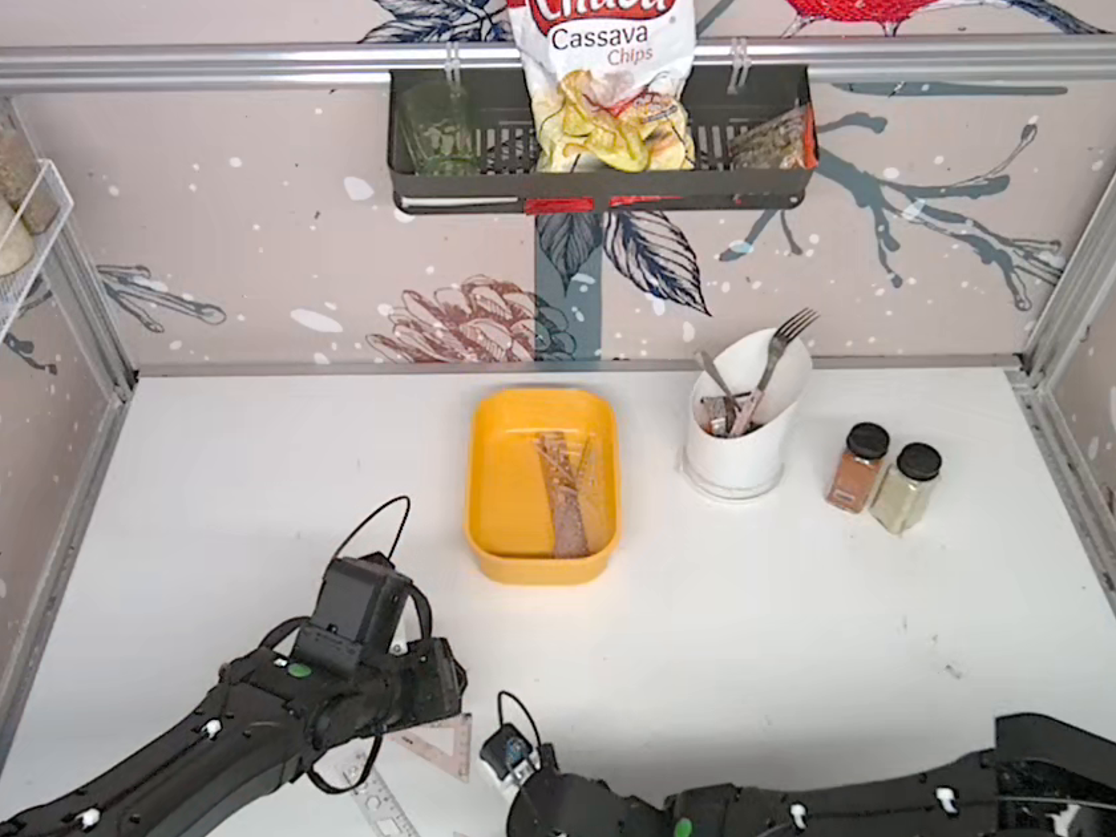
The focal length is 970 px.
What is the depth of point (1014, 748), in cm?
48.2
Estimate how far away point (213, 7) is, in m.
0.939
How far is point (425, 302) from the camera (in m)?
1.217
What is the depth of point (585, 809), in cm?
63.5
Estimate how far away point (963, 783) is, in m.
0.496
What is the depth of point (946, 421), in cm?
118.9
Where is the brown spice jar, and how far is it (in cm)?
(860, 464), 102.8 cm
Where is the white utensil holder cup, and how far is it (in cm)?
(743, 404), 107.0 cm
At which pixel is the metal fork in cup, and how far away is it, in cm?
(785, 332), 102.0 cm
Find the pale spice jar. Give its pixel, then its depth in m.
(900, 502), 1.027 m
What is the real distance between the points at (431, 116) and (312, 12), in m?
0.168
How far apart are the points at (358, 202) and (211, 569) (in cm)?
44.1
